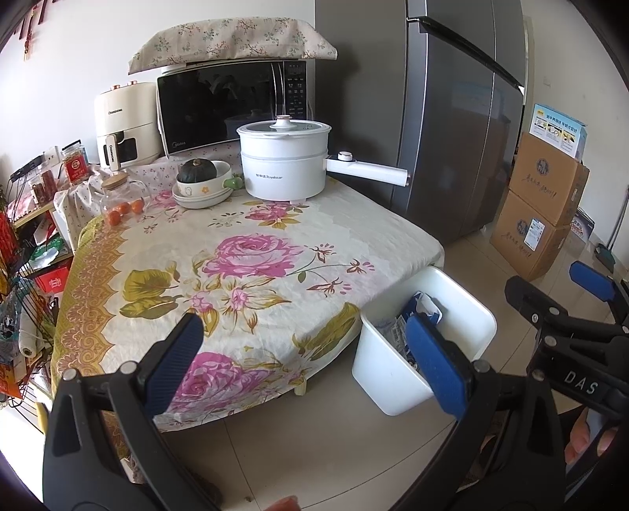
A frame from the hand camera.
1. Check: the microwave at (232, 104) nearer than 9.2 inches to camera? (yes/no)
no
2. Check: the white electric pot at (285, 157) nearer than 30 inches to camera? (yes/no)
yes
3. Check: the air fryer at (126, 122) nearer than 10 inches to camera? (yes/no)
no
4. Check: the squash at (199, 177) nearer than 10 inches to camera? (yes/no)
no
